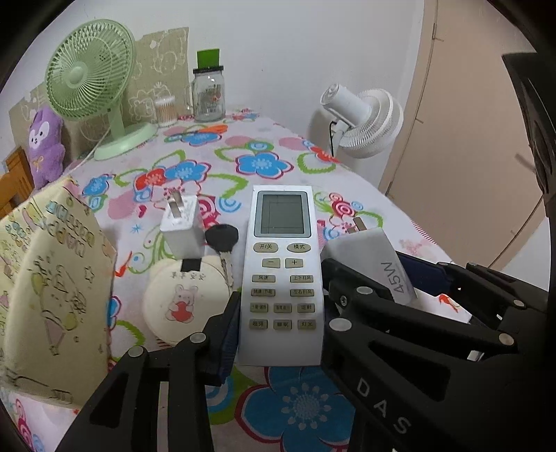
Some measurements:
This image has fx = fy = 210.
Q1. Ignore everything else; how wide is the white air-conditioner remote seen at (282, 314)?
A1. About 4.3 centimetres, judging by the image.

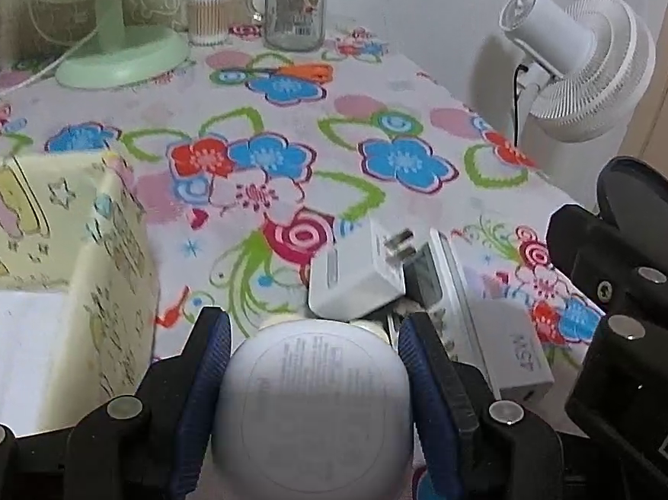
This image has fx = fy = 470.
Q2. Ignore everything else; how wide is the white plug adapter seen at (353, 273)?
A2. About 4.3 centimetres, judging by the image.

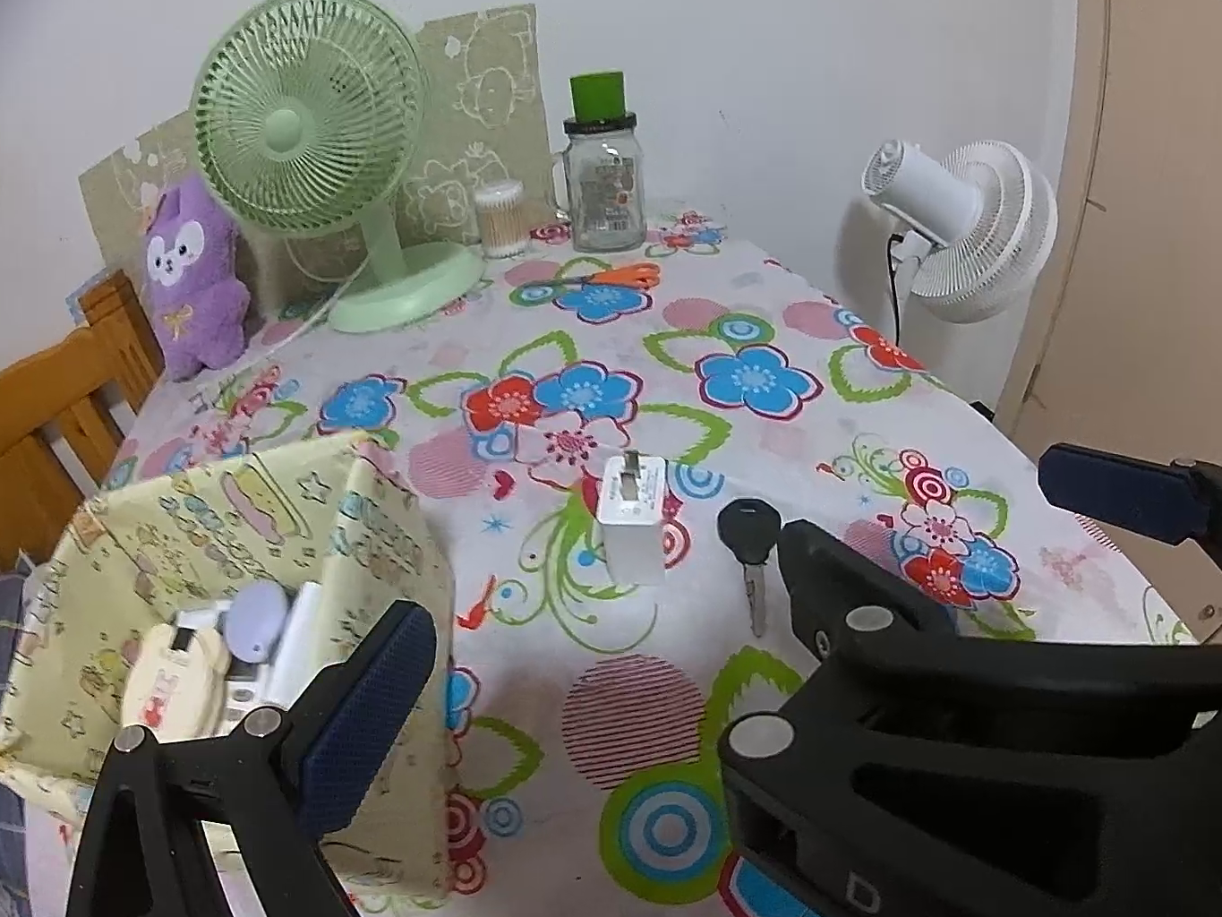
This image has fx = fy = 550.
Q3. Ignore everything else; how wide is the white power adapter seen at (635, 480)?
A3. About 2.7 centimetres, judging by the image.

